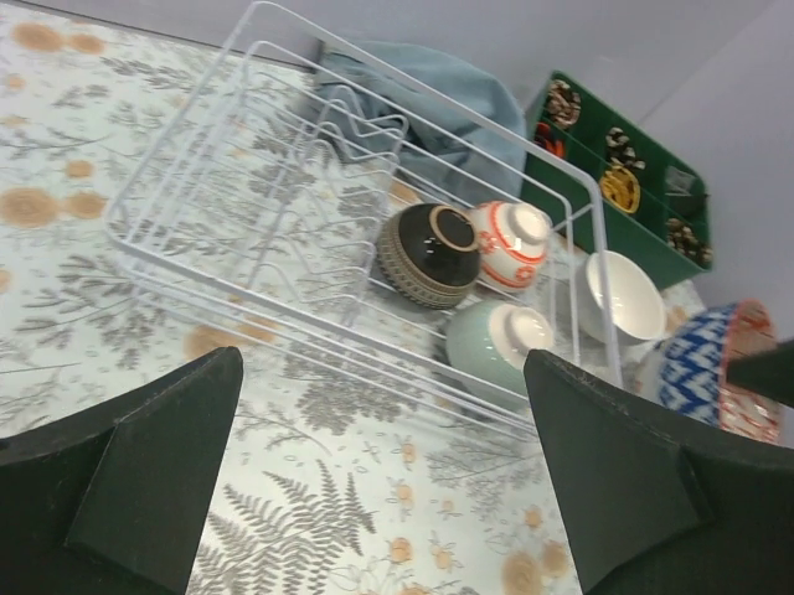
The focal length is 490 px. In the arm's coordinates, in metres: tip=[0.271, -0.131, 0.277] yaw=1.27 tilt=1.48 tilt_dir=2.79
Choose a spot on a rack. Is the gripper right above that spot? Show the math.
Rack: at (246, 220)
Going straight down, the gripper lands at: (228, 508)
Offset right in the image ≈ -0.031 m (measured parallel to the ground, though from here the point appears right of the landing spot)
Offset up in the image ≈ 0.254 m
Image right, in the arm's axes = (cos(yaw), sin(yaw)) = (cos(1.27), sin(1.27)) = (0.296, 0.955)
Image up, in the arm's axes = (-sin(yaw), cos(yaw)) = (-0.955, 0.296)
Move = offset right * image right + offset up * image up = -0.031 * (0.296, 0.955) + 0.254 * (-0.955, 0.296) = (-0.252, 0.046) m
Target = tip + move = (0.271, -0.131) + (-0.252, 0.046) = (0.019, -0.085) m
Length of the move = sqrt((-0.252)^2 + 0.046^2) = 0.256 m
Lined up (within 0.02 m)? 0.256 >= 0.02, so no
